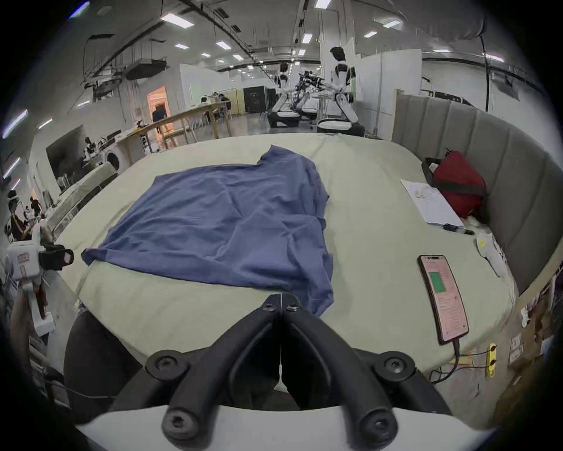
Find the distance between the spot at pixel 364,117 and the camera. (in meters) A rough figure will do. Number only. 2.75
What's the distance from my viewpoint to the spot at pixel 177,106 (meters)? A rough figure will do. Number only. 4.74
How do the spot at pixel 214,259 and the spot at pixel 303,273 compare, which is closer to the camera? spot at pixel 303,273
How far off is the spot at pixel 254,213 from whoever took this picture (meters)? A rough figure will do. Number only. 0.33
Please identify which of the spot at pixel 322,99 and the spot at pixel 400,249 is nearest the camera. spot at pixel 400,249
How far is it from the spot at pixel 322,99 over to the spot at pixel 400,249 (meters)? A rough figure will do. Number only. 4.00
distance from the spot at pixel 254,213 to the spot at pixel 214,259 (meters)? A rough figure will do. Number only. 0.12
